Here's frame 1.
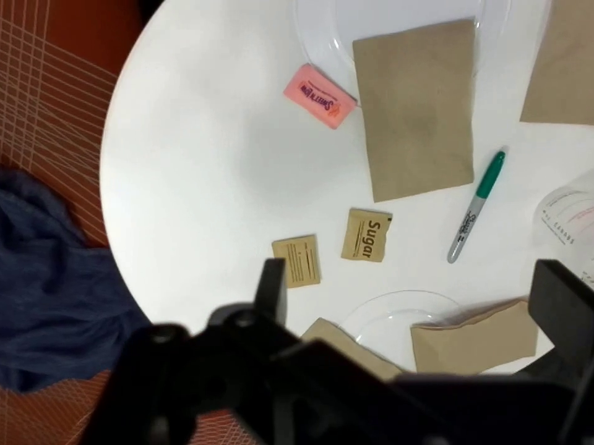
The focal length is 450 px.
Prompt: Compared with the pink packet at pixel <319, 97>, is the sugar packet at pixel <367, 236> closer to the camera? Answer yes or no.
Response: no

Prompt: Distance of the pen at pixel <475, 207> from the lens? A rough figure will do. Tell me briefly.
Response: The camera is 0.47m from the pen at pixel <475, 207>.

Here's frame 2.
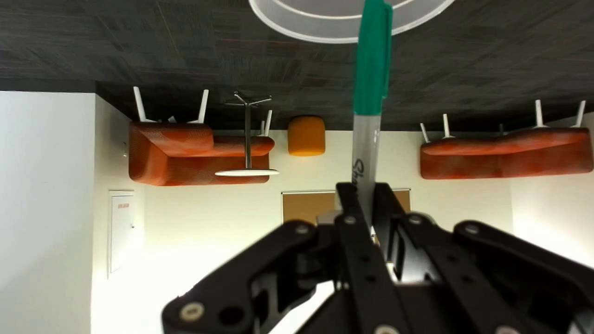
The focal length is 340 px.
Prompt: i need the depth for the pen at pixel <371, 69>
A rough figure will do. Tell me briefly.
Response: The pen at pixel <371, 69> sits about 0.15m away.

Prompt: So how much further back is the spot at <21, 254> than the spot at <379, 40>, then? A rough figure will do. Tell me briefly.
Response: 2.35m behind.

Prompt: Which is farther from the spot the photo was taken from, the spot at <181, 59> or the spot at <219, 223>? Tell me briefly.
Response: It would be the spot at <219, 223>.

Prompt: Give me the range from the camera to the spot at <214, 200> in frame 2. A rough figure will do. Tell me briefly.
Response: The camera is 4.27m from the spot at <214, 200> in frame 2.

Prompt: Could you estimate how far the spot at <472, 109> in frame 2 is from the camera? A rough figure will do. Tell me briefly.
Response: I'd estimate 4.05m.

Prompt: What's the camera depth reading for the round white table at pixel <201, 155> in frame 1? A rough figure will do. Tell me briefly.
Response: It's 0.45m away.

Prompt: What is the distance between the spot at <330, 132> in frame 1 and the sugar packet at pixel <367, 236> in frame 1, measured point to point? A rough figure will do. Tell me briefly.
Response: Roughly 0.12m.

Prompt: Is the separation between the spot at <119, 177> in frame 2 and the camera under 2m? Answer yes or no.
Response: no

